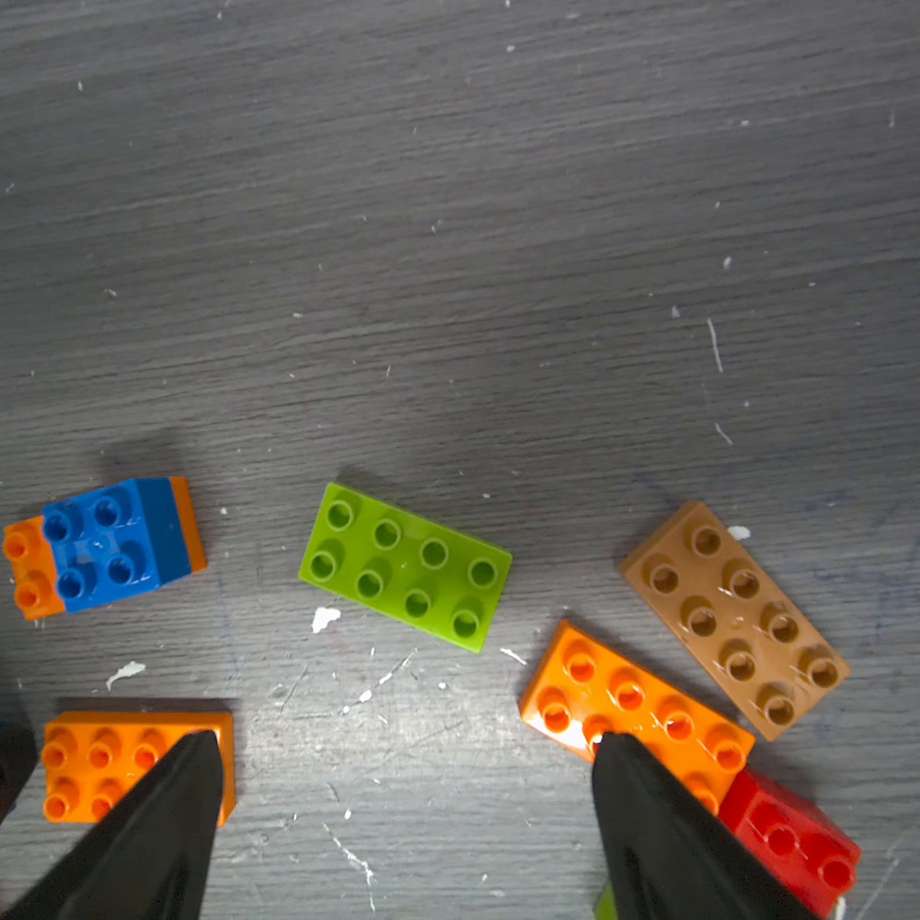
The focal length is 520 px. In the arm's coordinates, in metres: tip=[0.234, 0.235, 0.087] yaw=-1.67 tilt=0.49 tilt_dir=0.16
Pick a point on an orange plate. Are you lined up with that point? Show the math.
Orange plate: pixel (632, 706)
Spot straight below the gripper: (455, 642)
Offset right in the picture ≈ 0.054 m
Offset up in the picture ≈ -0.016 m
Picture right, in the arm's axes = (cos(yaw), sin(yaw)) = (cos(-1.67), sin(-1.67)) = (-0.099, -0.995)
Picture up, in the arm's axes = (-sin(yaw), cos(yaw)) = (0.995, -0.099)
Move = offset right * picture right + offset up * picture up = 0.054 * (-0.099, -0.995) + (-0.016) * (0.995, -0.099) = (-0.021, -0.052) m
New position = tip + move = (0.234, 0.235) + (-0.021, -0.052) = (0.213, 0.183) m
Length of the move = sqrt((-0.021)^2 + (-0.052)^2) = 0.056 m
Lined up (within 0.02 m)? 0.056 >= 0.02, so no
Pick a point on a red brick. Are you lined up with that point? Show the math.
Red brick: pixel (791, 836)
Spot straight below the gripper: (455, 642)
Offset right in the picture ≈ 0.094 m
Offset up in the picture ≈ -0.044 m
Picture right, in the arm's axes = (cos(yaw), sin(yaw)) = (cos(-1.67), sin(-1.67)) = (-0.099, -0.995)
Picture up, in the arm's axes = (-sin(yaw), cos(yaw)) = (0.995, -0.099)
Move = offset right * picture right + offset up * picture up = 0.094 * (-0.099, -0.995) + (-0.044) * (0.995, -0.099) = (-0.053, -0.089) m
New position = tip + move = (0.234, 0.235) + (-0.053, -0.089) = (0.181, 0.146) m
Length of the move = sqrt((-0.053)^2 + (-0.089)^2) = 0.104 m
Lined up (within 0.02 m)? 0.104 >= 0.02, so no
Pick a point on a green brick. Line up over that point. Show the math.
Green brick: pixel (404, 568)
Spot straight below the gripper: (455, 642)
Offset right in the picture ≈ -0.016 m
Offset up in the picture ≈ 0.021 m
Picture right, in the arm's axes = (cos(yaw), sin(yaw)) = (cos(-1.67), sin(-1.67)) = (-0.099, -0.995)
Picture up, in the arm's axes = (-sin(yaw), cos(yaw)) = (0.995, -0.099)
Move = offset right * picture right + offset up * picture up = -0.016 * (-0.099, -0.995) + 0.021 * (0.995, -0.099) = (0.022, 0.014) m
New position = tip + move = (0.234, 0.235) + (0.022, 0.014) = (0.256, 0.249) m
Length of the move = sqrt(0.022^2 + 0.014^2) = 0.026 m
Lined up to begin with (within 0.02 m)? 0.026 >= 0.02, so no
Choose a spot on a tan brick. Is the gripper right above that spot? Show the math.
Tan brick: pixel (736, 618)
Spot straight below the gripper: (455, 642)
Offset right in the picture ≈ 0.083 m
Offset up in the picture ≈ 0.009 m
Picture right, in the arm's axes = (cos(yaw), sin(yaw)) = (cos(-1.67), sin(-1.67)) = (-0.099, -0.995)
Picture up, in the arm's axes = (-sin(yaw), cos(yaw)) = (0.995, -0.099)
Move = offset right * picture right + offset up * picture up = 0.083 * (-0.099, -0.995) + 0.009 * (0.995, -0.099) = (0.001, -0.083) m
New position = tip + move = (0.234, 0.235) + (0.001, -0.083) = (0.235, 0.152) m
Length of the move = sqrt(0.001^2 + (-0.083)^2) = 0.083 m
Lined up (within 0.02 m)? 0.083 >= 0.02, so no
